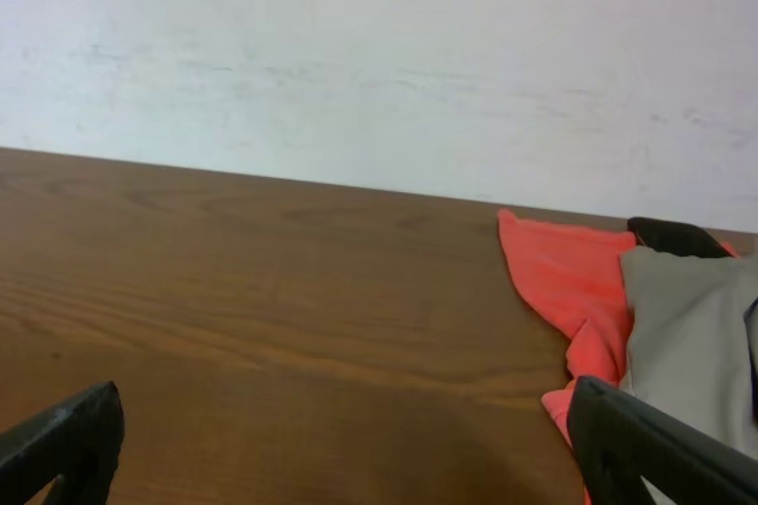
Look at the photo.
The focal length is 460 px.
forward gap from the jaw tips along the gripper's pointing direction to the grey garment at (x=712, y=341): 17.1 cm
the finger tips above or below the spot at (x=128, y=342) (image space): below
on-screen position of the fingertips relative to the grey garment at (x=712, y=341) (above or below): below
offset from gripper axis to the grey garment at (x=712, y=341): right by 23.9 cm and down by 10.4 cm
